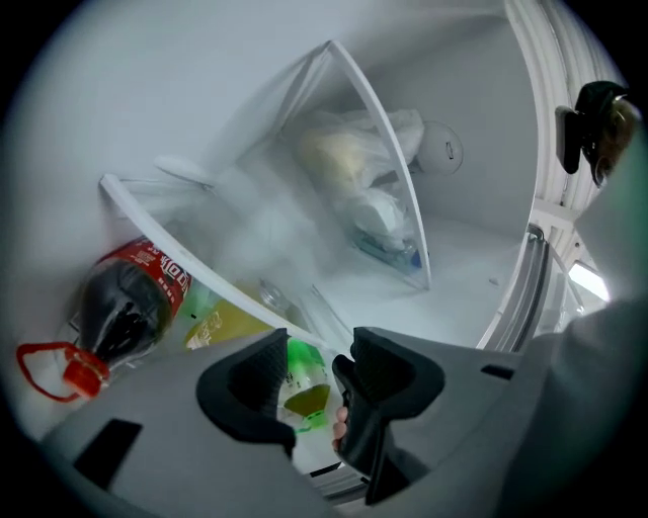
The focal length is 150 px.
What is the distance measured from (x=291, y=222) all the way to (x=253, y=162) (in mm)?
170

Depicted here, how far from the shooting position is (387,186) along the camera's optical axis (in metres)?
0.260

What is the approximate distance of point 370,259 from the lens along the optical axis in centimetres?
43.1

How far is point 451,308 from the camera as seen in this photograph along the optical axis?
24.0cm

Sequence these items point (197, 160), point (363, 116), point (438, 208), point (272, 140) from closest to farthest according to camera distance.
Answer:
point (197, 160), point (363, 116), point (272, 140), point (438, 208)

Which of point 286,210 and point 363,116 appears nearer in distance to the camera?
point 363,116

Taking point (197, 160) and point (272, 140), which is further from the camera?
point (272, 140)

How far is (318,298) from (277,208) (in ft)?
0.904

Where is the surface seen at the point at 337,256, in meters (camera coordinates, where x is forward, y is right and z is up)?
(0.497, 0.042, -0.001)

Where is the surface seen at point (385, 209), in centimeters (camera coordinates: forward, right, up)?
(24.9, 10.4, 8.0)

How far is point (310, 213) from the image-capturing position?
40.5 centimetres

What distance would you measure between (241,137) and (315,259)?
35.4cm

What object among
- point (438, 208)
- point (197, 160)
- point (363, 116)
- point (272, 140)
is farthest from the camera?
point (438, 208)

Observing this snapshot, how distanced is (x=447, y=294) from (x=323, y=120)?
0.438 meters

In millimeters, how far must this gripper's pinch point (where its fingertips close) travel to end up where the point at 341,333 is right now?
260

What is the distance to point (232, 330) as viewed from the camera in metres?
0.165

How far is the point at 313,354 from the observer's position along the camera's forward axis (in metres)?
0.267

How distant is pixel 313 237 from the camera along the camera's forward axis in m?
0.433

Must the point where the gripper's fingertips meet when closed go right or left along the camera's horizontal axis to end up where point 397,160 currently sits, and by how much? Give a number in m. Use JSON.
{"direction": "right", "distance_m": 0.069}

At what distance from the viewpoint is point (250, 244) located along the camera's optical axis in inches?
14.07

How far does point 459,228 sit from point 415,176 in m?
0.178

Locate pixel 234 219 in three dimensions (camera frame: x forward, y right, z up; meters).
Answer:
(0.319, -0.209, 0.086)

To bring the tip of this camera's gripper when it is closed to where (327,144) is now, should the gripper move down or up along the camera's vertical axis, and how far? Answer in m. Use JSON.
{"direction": "up", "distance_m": 0.237}

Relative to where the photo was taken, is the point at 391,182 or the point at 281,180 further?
the point at 281,180

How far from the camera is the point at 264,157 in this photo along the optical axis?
0.991 ft

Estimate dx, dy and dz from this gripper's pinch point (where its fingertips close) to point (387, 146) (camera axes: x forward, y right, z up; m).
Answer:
(0.023, 0.057, 0.168)

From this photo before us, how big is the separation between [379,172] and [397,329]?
31.0cm
